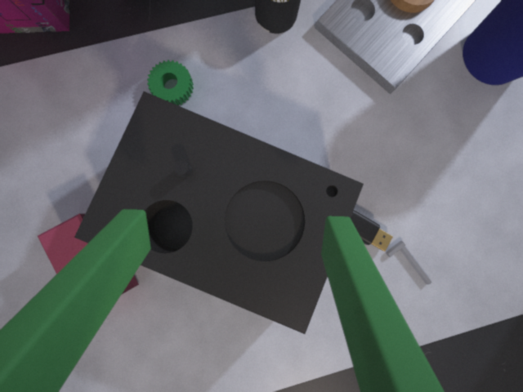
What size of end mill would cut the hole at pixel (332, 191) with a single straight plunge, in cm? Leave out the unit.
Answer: 0.6
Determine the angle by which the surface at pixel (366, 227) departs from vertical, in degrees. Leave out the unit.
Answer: 90
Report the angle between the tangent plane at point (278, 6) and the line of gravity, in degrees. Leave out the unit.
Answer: 0
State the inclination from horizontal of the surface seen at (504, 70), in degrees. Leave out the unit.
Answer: 83
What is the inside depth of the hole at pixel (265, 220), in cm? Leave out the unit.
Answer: 0.4
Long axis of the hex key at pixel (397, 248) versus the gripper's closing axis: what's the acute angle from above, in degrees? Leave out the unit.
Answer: 52
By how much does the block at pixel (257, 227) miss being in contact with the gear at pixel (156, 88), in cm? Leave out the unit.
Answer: 1.3
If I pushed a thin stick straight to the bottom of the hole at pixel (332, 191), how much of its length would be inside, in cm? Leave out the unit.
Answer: 0.6
